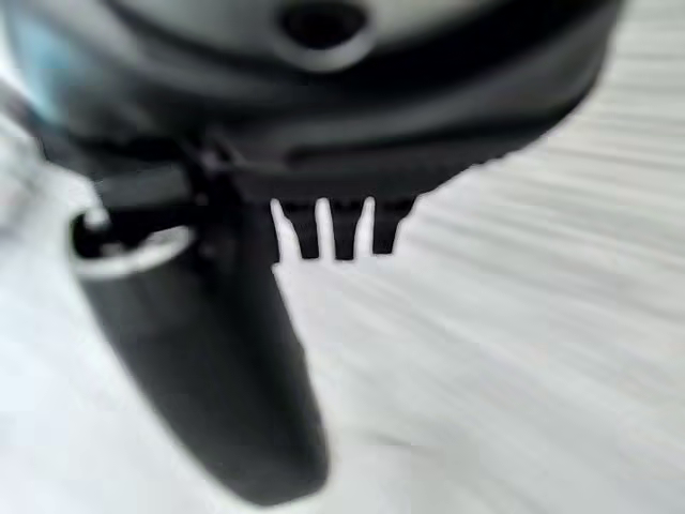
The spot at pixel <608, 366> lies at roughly 19.5 centimeters from the camera.
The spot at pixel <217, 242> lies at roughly 6.8 centimeters from the camera.
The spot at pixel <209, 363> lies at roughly 8.0 centimeters from the camera.
